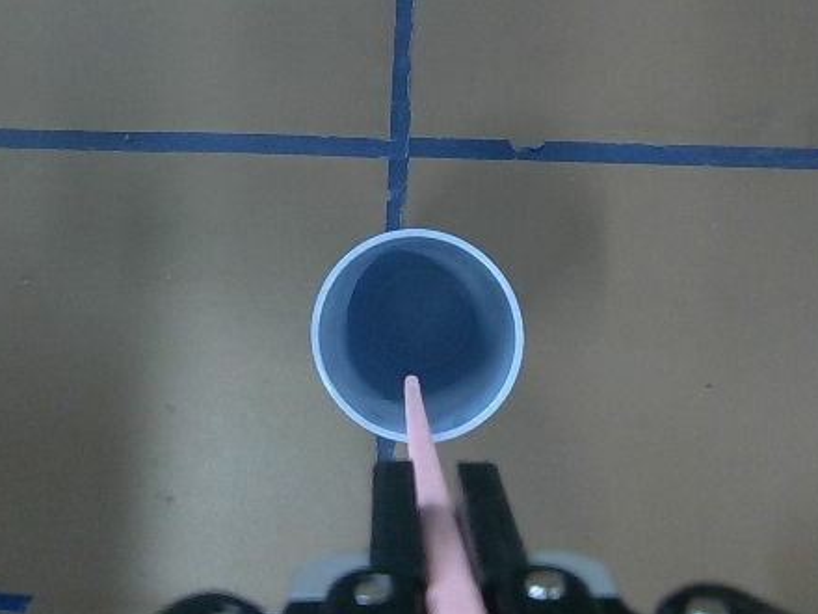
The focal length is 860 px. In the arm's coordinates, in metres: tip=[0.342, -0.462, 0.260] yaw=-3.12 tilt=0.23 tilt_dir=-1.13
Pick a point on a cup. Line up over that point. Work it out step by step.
Cup: at (417, 306)
Where the gripper would land: (450, 391)
Offset right in the image ≈ -0.015 m
Offset up in the image ≈ 0.035 m
Image right, in the arm's axes = (cos(yaw), sin(yaw)) = (cos(-3.12), sin(-3.12)) = (-1.000, -0.022)
Image up, in the arm's axes = (-sin(yaw), cos(yaw)) = (0.022, -1.000)
Move = offset right × image right + offset up × image up = -0.015 × (-1.000, -0.022) + 0.035 × (0.022, -1.000) = (0.016, -0.035) m
Target = tip + move = (0.342, -0.462) + (0.016, -0.035) = (0.358, -0.497) m
Length of the move = √(0.016² + (-0.035)²) = 0.038 m
Already lined up (within 0.02 m)? 0.038 ≥ 0.02, so no
